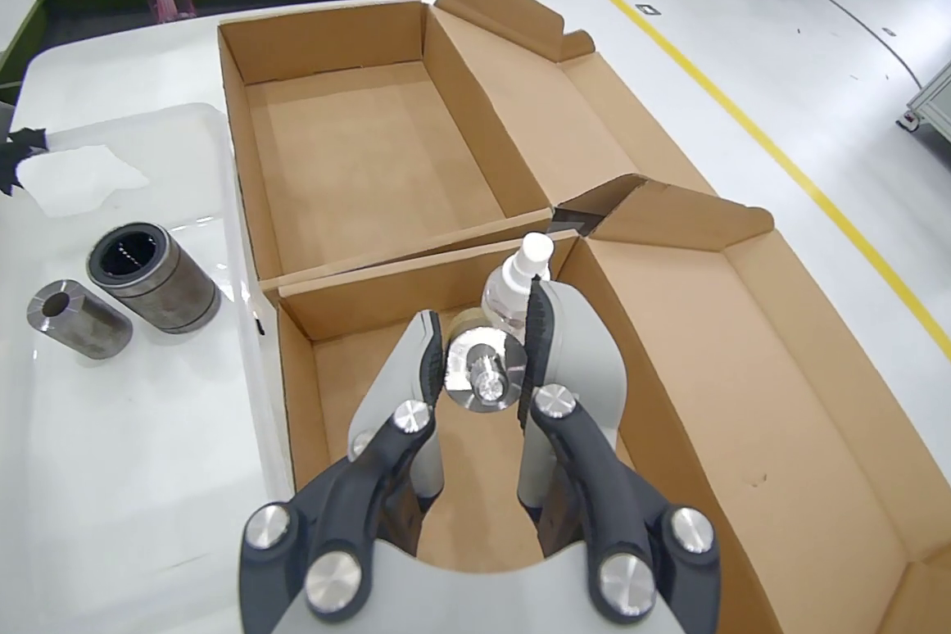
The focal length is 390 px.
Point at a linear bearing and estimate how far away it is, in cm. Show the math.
Pixel: (156, 278)
Opposite edges: (132, 310), (179, 246)
Apparent span = √((179 - 132)² + (310 - 246)²) = 79 px
Actual span ≈ 5.3 cm
Distance from the camera = focal length · actual span / apparent span = 390 · 5.3 / 79 = 26.2 cm
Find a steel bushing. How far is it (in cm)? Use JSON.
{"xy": [79, 319], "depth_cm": 24.2}
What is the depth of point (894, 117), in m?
2.06
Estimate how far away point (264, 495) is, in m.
0.25
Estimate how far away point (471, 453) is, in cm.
27.9
